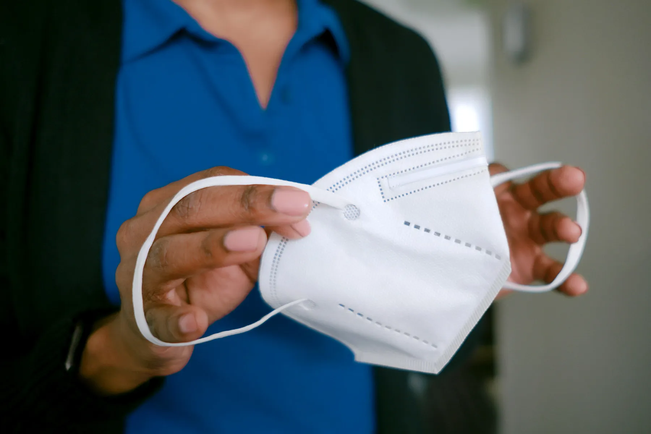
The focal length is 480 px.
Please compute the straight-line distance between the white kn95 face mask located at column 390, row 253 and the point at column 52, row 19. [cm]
31.6 centimeters.
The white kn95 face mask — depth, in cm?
26.1 centimeters.
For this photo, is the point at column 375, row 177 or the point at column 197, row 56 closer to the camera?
The point at column 375, row 177.
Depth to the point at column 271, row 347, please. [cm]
37.4 centimeters.
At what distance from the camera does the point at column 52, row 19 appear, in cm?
36.9 centimeters.
